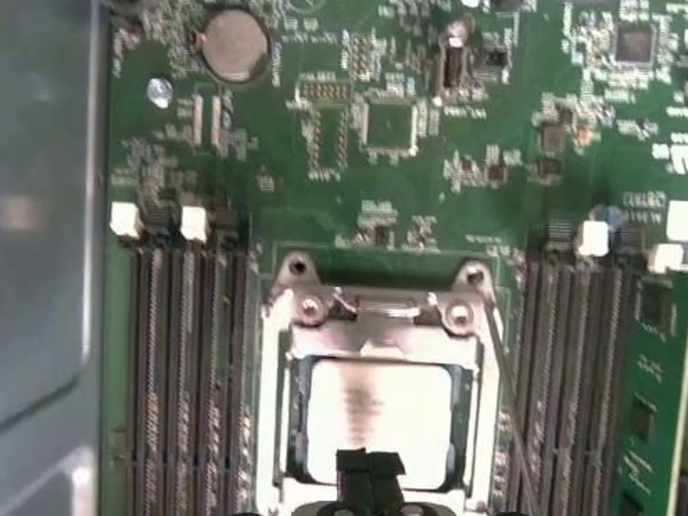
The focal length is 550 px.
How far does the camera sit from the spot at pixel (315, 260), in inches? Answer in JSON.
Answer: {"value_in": 7.0}
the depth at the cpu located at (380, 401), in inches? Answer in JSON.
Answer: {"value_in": 6.8}
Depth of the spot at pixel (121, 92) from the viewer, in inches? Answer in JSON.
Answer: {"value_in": 6.9}
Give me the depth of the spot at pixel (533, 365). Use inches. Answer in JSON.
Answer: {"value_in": 7.0}
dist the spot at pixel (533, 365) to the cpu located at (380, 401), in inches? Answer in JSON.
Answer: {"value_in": 2.0}
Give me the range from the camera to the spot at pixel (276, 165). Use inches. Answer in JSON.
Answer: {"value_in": 6.9}
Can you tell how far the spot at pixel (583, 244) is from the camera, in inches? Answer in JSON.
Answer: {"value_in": 6.2}
